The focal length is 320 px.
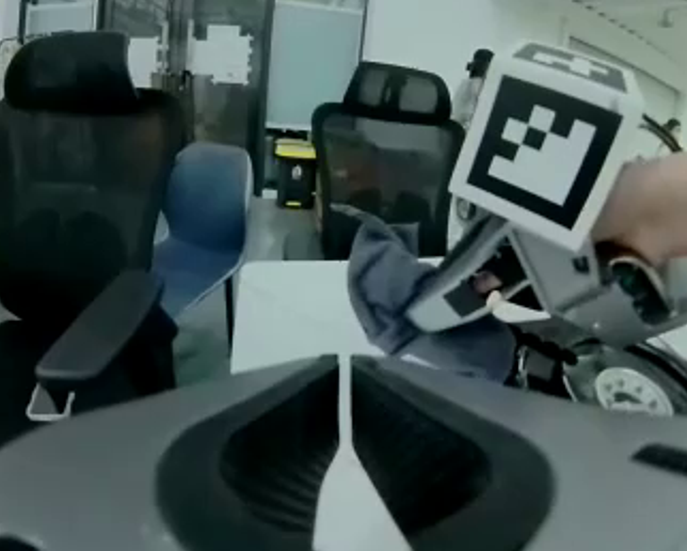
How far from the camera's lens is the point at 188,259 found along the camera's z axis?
1.115 metres

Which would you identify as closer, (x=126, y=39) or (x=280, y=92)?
(x=126, y=39)

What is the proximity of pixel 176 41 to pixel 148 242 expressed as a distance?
276.3 centimetres

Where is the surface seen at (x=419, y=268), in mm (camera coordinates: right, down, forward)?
(57, -5, 241)

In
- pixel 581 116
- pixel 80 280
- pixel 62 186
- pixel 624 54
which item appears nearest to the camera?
pixel 581 116

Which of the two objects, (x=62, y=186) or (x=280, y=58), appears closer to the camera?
(x=62, y=186)

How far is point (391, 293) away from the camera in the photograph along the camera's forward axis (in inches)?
9.41

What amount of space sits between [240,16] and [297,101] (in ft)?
3.223

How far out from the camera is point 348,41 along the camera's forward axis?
2556 mm

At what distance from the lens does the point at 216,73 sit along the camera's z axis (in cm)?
244.2

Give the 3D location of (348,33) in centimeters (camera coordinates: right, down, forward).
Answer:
(5.0, -230.0, 251.1)

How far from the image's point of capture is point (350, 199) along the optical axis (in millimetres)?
970

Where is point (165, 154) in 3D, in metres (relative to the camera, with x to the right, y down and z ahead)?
(-0.375, -0.237, 0.585)

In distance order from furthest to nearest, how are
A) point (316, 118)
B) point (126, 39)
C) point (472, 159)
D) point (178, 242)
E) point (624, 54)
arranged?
1. point (624, 54)
2. point (178, 242)
3. point (316, 118)
4. point (126, 39)
5. point (472, 159)

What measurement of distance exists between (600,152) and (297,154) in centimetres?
282.5

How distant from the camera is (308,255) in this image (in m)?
0.659

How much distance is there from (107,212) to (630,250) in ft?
2.638

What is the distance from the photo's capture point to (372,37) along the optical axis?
7.707 feet

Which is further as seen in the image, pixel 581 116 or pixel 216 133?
pixel 216 133

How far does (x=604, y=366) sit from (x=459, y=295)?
160 millimetres

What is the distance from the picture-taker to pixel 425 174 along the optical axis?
0.990 meters

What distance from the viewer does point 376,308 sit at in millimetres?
245

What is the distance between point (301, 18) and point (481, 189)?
3.251 meters
